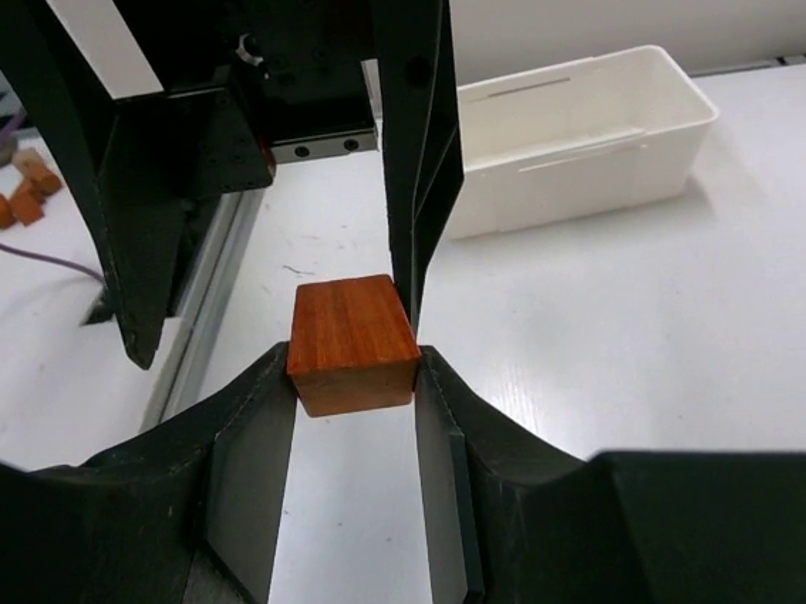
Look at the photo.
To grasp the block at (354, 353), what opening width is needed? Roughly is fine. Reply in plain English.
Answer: The real-world width of the block at (354, 353) is close to 3 cm.
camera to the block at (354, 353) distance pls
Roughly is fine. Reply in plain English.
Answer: The distance from the camera to the block at (354, 353) is 13 cm.
